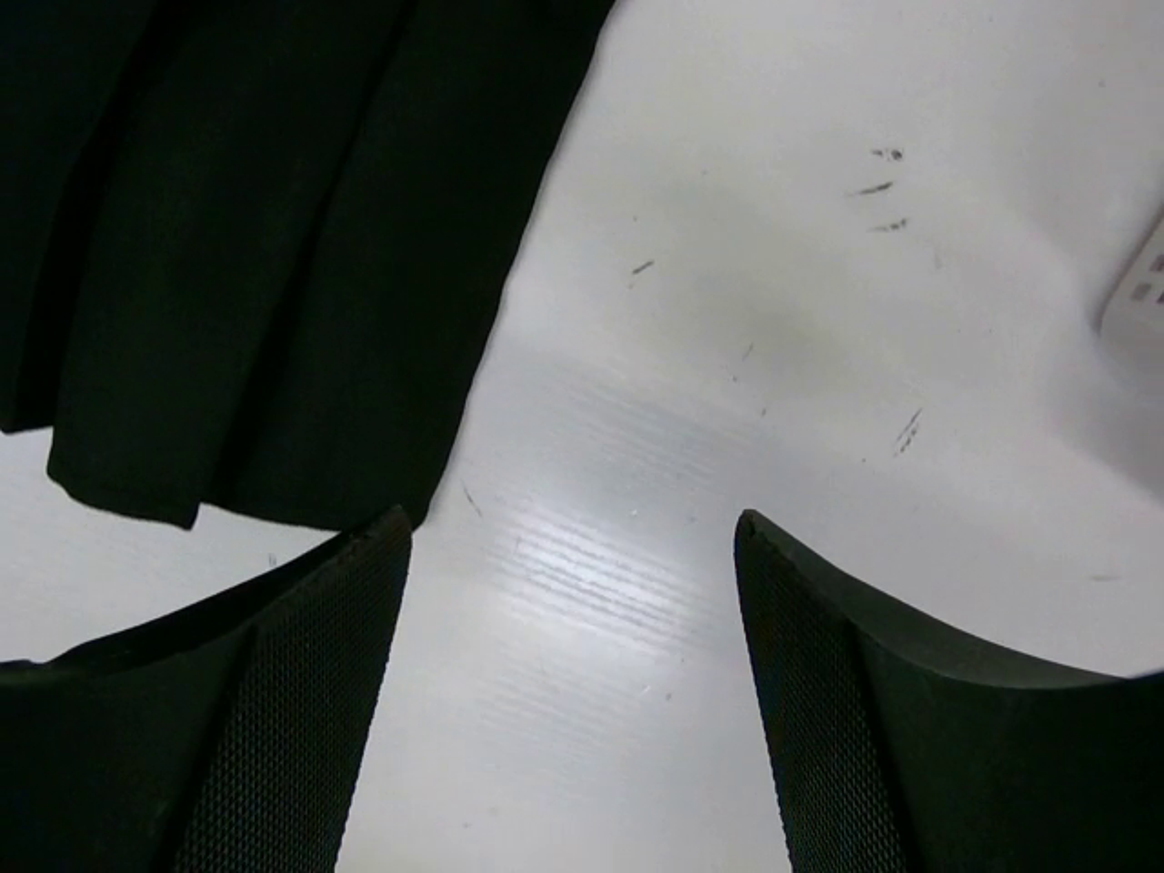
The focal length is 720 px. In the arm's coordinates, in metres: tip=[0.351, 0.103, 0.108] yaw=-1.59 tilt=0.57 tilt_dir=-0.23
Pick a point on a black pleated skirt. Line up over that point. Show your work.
Black pleated skirt: pixel (268, 199)
Where the gripper would land: (544, 400)
Offset right in the image ≈ -0.073 m
Offset up in the image ≈ 0.065 m
Image right, in the arm's axes = (cos(yaw), sin(yaw)) = (cos(-1.59), sin(-1.59)) = (-0.019, -1.000)
Image up, in the arm's axes = (-sin(yaw), cos(yaw)) = (1.000, -0.019)
Move = offset right × image right + offset up × image up = -0.073 × (-0.019, -1.000) + 0.065 × (1.000, -0.019) = (0.066, 0.072) m
Goal = tip + move = (0.351, 0.103) + (0.066, 0.072) = (0.417, 0.175) m
Length of the move = √(0.066² + 0.072²) = 0.098 m
Lined up to begin with (within 0.02 m)? 0.098 ≥ 0.02, so no
